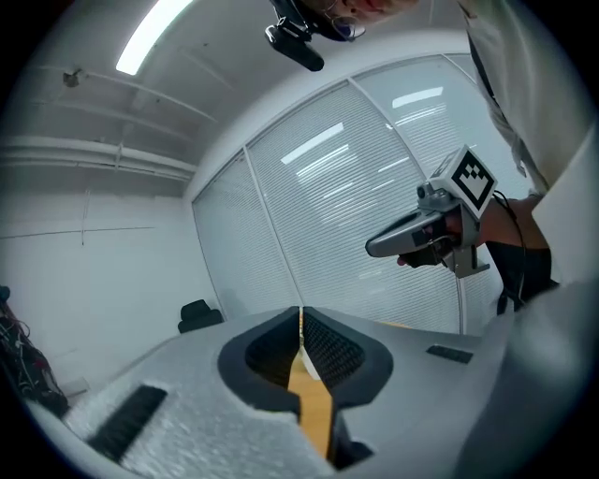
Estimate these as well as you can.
How far from the point at x=284, y=268 is the point at x=261, y=162? (Unit: inches) Number only.
36.5
How far from the point at x=172, y=180 is the point at x=339, y=272? (Unit: inches) Number only.
101.1
How far from the point at x=218, y=270 is the point at x=224, y=124? (Unit: inches) Number only.
68.6
What's the camera's distance to the point at x=224, y=124? (Unit: inches) Number only.
51.5
depth of the point at x=218, y=270
(Unit: inches) Number only.
56.7
What's the distance to the point at x=284, y=268 from the camera position? (Unit: inches) Number only.
42.2
Is distance camera to the point at x=261, y=162 smaller than 80 inches?
yes
